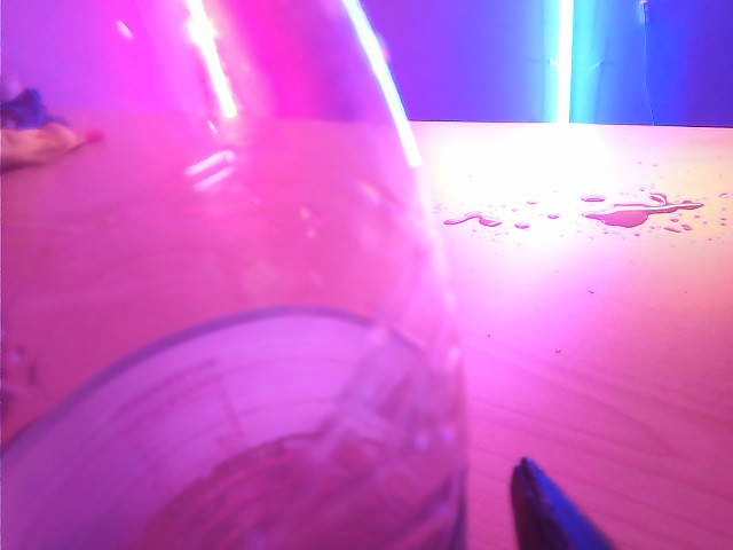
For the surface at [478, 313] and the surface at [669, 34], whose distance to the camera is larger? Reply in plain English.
Of the surface at [478, 313] and the surface at [669, 34], the one with the larger depth is the surface at [669, 34].
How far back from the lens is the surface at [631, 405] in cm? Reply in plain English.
The distance from the camera to the surface at [631, 405] is 22.4 centimetres.
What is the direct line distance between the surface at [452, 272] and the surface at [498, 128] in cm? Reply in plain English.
distance from the surface at [452, 272] to the surface at [498, 128] is roughly 28.3 centimetres
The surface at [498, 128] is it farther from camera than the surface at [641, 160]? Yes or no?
Yes
